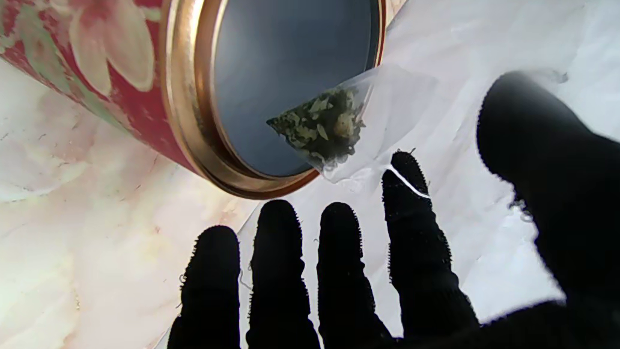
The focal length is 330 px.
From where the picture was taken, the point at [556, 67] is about 0.353 meters away.
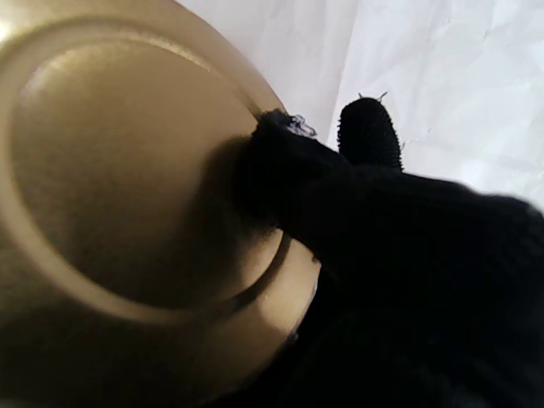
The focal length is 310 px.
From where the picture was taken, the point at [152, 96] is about 0.082 meters away.
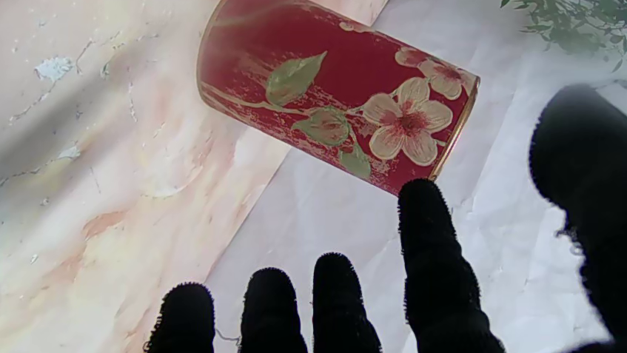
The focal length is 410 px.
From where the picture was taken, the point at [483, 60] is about 0.663 meters away.
